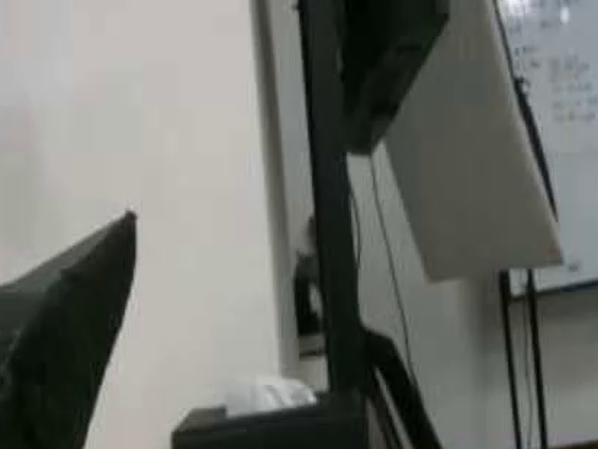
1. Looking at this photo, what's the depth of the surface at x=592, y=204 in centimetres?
~285.3cm
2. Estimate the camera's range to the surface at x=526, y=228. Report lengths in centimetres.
~183.6cm
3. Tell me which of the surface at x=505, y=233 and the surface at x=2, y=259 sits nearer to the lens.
the surface at x=2, y=259
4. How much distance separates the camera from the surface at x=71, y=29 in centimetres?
~86.8cm
